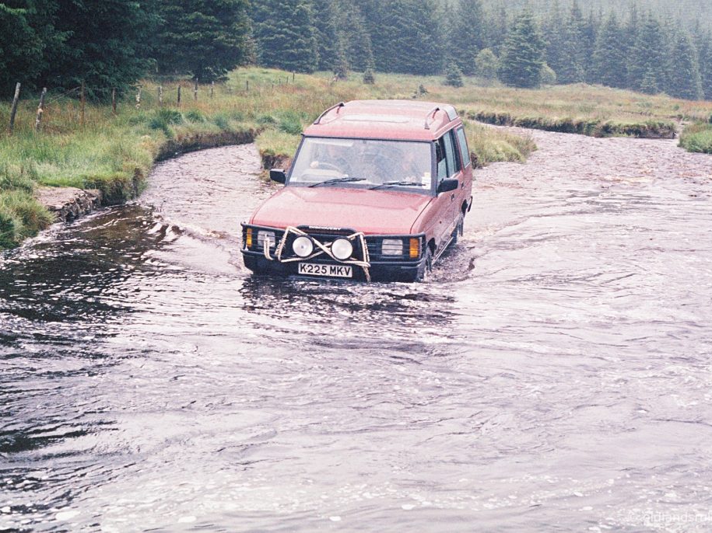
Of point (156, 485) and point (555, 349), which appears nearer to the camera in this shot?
point (156, 485)

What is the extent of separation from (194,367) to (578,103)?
73.8 meters

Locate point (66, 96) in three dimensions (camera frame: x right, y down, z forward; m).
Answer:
(-9.65, -5.67, 29.24)

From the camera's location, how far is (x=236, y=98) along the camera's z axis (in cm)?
4284

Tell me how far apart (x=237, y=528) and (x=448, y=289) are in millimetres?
6075

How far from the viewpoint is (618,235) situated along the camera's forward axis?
48.7 ft

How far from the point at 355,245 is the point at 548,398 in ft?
11.0

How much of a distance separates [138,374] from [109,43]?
1039 inches

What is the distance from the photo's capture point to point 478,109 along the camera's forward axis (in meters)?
59.2

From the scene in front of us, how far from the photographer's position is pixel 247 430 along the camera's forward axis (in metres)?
6.10

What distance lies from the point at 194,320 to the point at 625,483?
16.0ft

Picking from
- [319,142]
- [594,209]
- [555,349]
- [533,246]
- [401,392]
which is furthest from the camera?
[594,209]

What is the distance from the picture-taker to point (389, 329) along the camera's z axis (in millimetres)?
8671

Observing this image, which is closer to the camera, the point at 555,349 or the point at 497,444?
the point at 497,444

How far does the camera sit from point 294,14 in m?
78.2

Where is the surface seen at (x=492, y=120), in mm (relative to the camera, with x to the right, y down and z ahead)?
(8441, -9043, 54248)

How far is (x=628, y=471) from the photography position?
18.4 feet

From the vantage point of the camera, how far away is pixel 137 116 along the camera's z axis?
27.7m

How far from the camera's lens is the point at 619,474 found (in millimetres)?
5548

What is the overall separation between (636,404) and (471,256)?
6.06 m

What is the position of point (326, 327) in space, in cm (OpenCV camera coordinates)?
(-29, 61, 868)

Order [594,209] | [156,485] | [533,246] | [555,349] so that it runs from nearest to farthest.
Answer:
[156,485]
[555,349]
[533,246]
[594,209]

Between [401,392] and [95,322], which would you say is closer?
[401,392]
